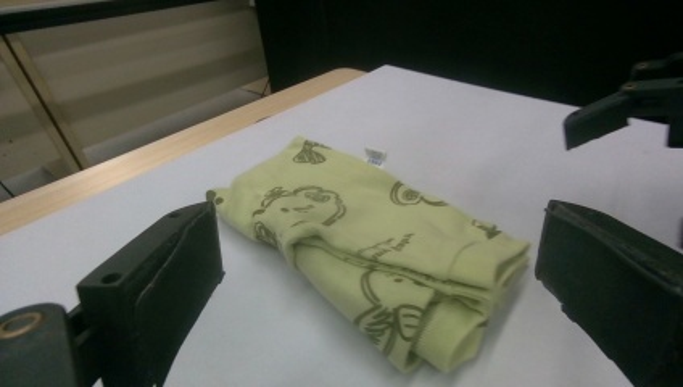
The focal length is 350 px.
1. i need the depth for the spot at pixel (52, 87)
Its depth is about 1.133 meters.
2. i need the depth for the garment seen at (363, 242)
Its depth is about 0.226 meters.
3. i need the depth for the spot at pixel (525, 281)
Its depth is about 0.241 meters.
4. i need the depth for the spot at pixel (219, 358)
Its depth is about 0.202 meters.
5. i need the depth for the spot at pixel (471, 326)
Its depth is about 0.185 meters.
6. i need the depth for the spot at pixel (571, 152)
Its depth is about 0.374 meters.
